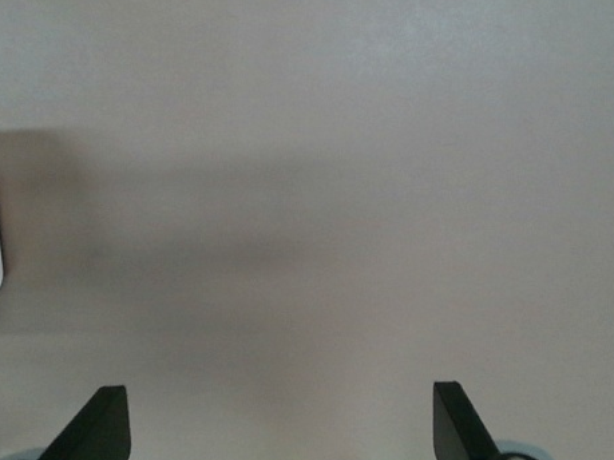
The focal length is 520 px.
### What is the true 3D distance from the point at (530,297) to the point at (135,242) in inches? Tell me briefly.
Best guess: 19.5 inches.

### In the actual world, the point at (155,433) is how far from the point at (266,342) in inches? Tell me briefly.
approx 8.4 inches

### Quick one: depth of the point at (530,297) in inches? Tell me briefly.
Estimated at 25.1 inches.

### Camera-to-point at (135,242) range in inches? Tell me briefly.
Somewhere near 25.7 inches.

